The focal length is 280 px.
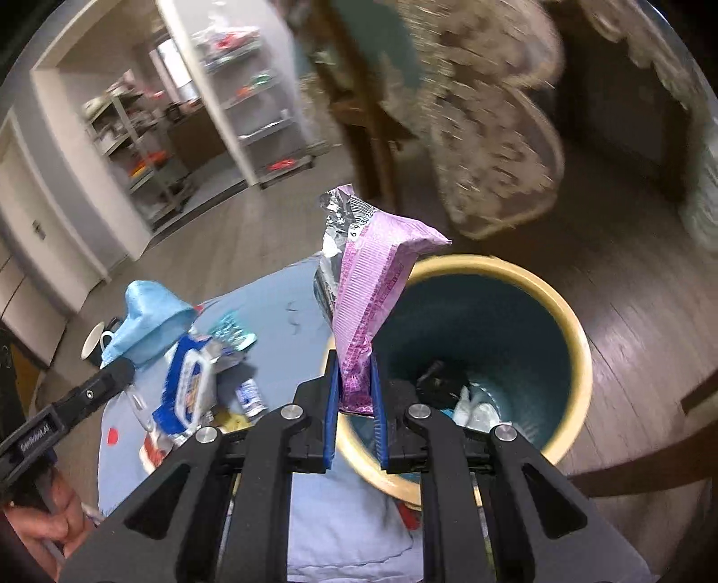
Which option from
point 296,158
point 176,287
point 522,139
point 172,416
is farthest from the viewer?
point 296,158

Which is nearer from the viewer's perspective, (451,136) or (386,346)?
(451,136)

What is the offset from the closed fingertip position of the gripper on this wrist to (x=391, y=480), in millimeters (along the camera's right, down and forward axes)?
(26, 106, 45)

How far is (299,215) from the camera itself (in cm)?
106.7

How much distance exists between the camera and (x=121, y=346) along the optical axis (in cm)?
12.9

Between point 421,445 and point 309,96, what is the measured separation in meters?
0.950

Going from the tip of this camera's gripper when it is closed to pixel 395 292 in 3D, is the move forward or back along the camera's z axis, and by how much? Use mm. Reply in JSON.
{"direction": "back", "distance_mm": 21}

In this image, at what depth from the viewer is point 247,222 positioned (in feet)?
3.958

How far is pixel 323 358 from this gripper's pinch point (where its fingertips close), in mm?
182

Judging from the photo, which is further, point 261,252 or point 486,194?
point 261,252

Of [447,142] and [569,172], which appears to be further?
[569,172]

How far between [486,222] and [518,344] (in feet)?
0.521

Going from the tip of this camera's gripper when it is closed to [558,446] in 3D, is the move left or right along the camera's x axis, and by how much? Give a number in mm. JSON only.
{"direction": "right", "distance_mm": 154}

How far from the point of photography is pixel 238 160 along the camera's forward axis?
142.4 cm

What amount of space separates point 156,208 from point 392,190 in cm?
242.9

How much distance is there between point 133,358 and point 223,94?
1584 millimetres

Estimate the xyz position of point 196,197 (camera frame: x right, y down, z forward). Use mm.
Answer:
(-1398, -850, 2023)

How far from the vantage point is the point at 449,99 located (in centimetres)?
18.7

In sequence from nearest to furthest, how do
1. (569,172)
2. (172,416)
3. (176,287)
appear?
(172,416), (569,172), (176,287)

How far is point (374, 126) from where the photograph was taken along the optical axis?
43.6 centimetres

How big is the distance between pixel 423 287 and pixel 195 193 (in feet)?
8.505

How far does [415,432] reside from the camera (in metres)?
0.070

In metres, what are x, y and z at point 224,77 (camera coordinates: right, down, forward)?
(-0.709, -1.165, 1.015)

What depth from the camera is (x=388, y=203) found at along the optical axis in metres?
0.583

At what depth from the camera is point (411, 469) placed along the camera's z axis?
2.49 inches

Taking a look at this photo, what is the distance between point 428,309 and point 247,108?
5.086ft

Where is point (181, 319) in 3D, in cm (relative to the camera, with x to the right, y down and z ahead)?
(-11.0, 1.6, 14.9)
